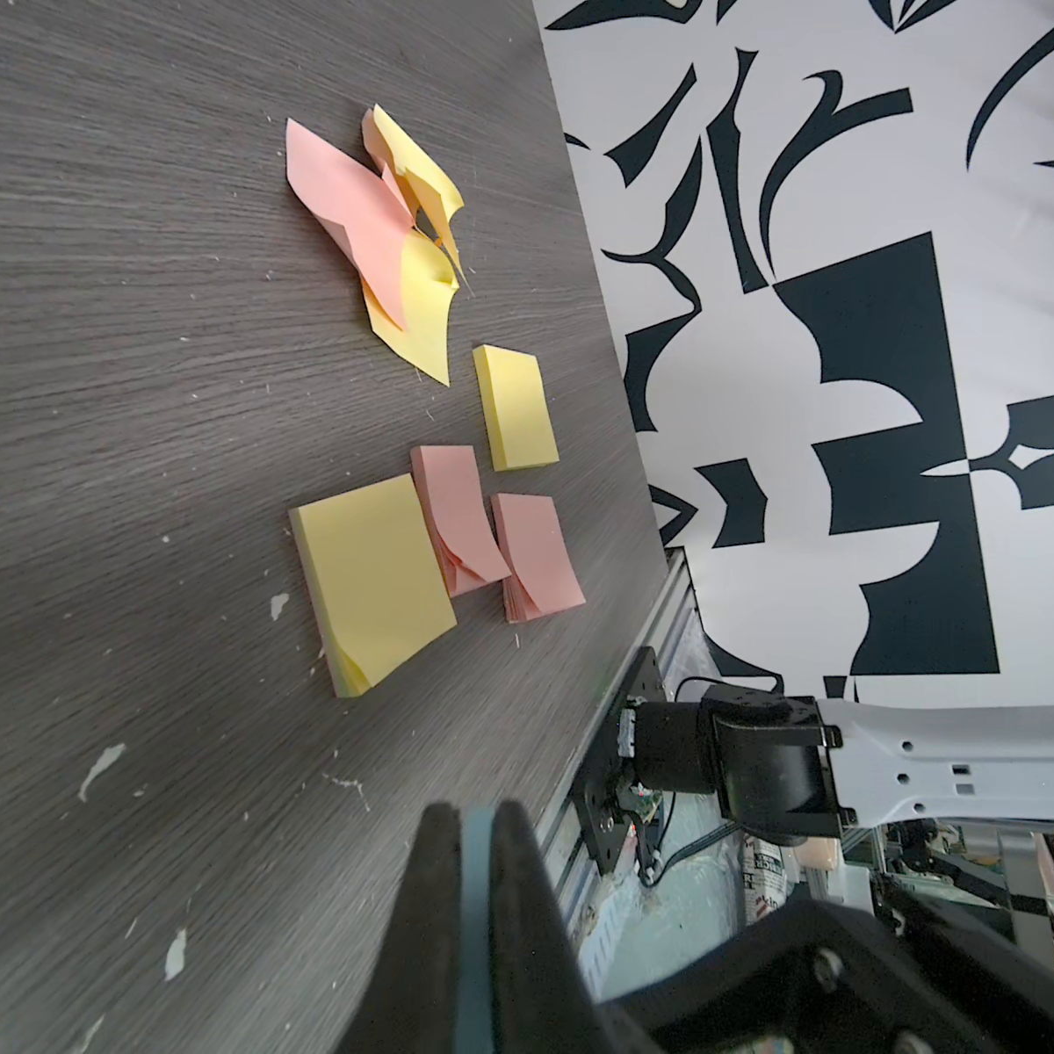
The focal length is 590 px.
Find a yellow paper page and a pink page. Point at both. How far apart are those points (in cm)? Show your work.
Yellow paper page: at (363, 539), depth ≈ 26.0 cm
Pink page: at (444, 466), depth ≈ 32.3 cm
Gap across the image ≈ 4.8 cm
Depth gap = 32.3 - 26.0 = 6.3 cm
Total distance = √(gap across the image² + depth gap²) = √(4.8² + 6.3²) = 7.9 cm
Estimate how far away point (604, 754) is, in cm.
43.6
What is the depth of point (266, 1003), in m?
0.198
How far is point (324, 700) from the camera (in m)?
0.238
